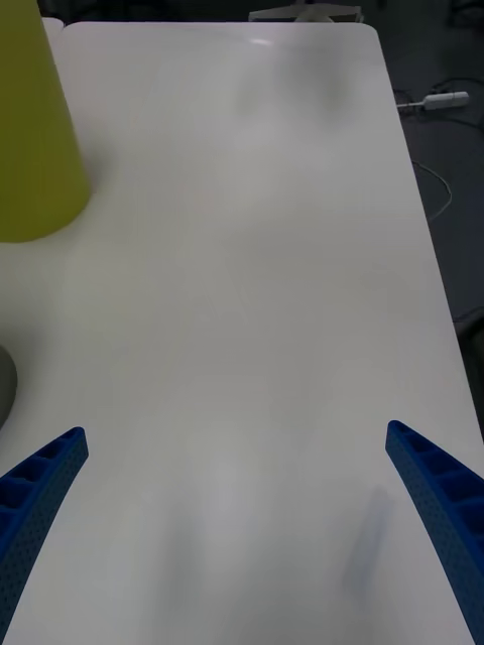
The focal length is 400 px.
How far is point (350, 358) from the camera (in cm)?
38.9
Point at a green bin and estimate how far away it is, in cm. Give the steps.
Location: (35, 131)
Endpoints: (44, 29), (44, 236)
Size in pixels = 236 − 29 = 207 px
Actual size ≈ 20.7 cm
Distance from the camera = focal length × actual size / size in pixels = 400 × 20.7 / 207 = 40.0 cm
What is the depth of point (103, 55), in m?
0.70
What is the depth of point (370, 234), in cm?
47.2
